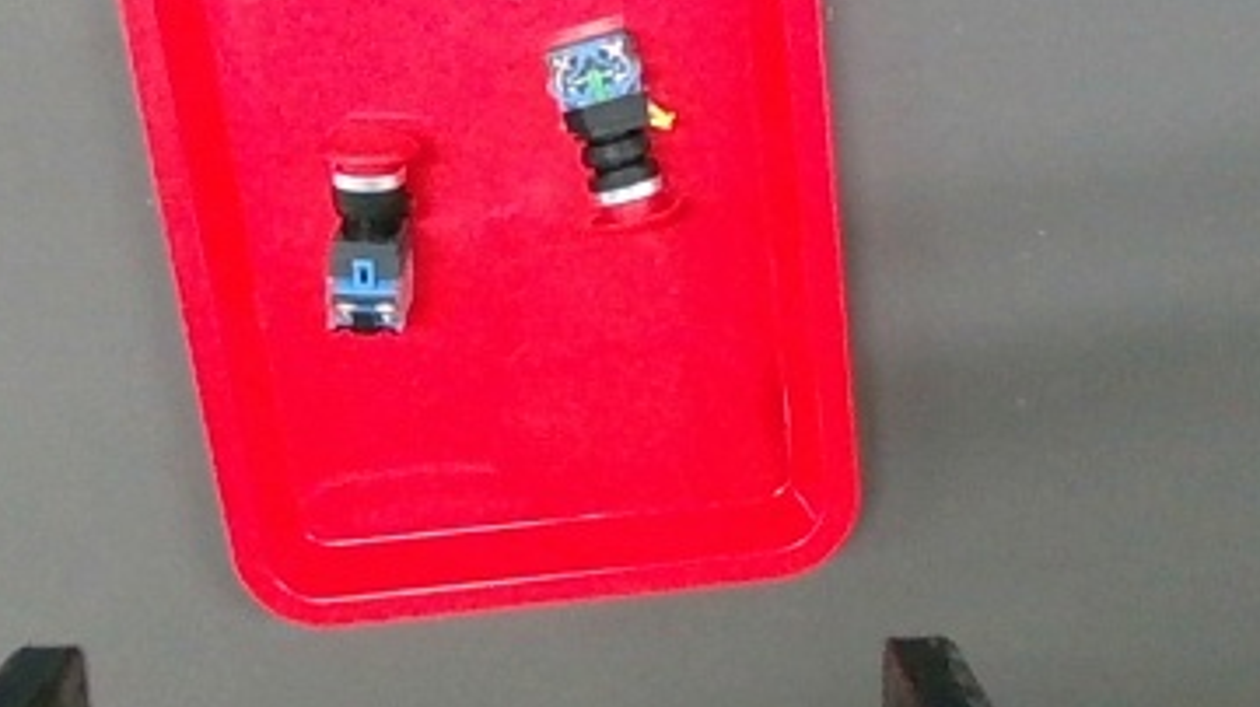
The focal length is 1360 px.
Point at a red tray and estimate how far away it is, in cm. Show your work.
Position in the image: (610, 411)
Opposite edges: (170, 242), (829, 154)
Apparent size = √((829 - 170)² + (242 - 154)²) = 665 px
True size ≈ 26.5 cm
Distance from the camera = focal length · true size / apparent size = 1360 · 26.5 / 665 = 54.2 cm
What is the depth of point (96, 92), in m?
0.555
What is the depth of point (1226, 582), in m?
0.603
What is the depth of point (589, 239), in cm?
56.6
